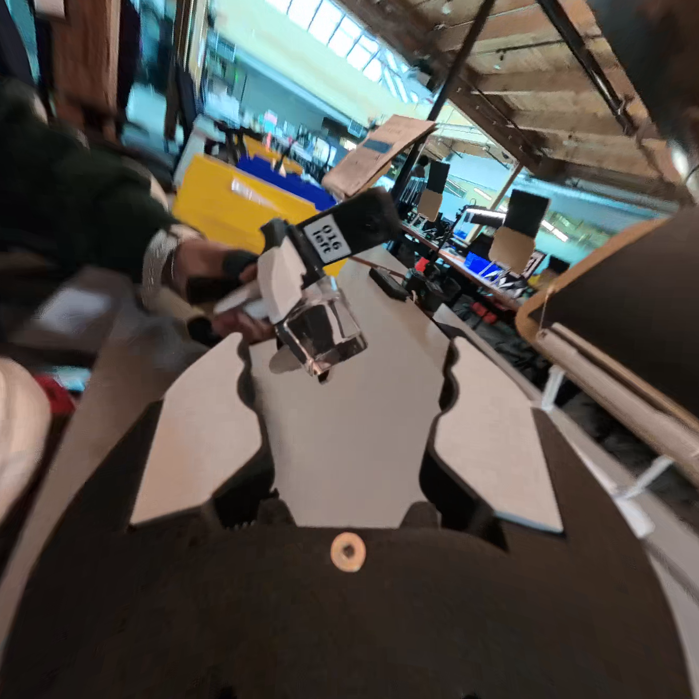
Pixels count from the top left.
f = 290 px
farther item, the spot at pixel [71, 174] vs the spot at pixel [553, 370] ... The spot at pixel [553, 370]
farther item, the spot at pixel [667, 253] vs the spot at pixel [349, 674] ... The spot at pixel [667, 253]
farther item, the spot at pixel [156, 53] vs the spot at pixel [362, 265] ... The spot at pixel [156, 53]
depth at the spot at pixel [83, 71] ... 121.8 cm
